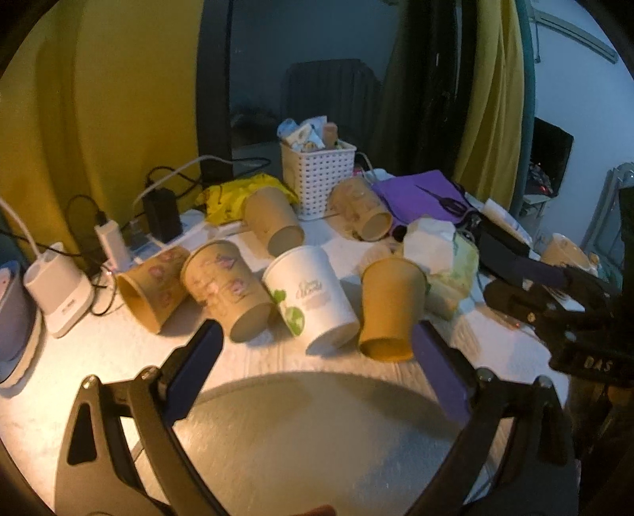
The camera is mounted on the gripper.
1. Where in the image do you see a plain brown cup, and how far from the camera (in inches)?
x=390, y=306, 7.5 inches
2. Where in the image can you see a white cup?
x=313, y=296
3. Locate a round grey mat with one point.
x=317, y=445
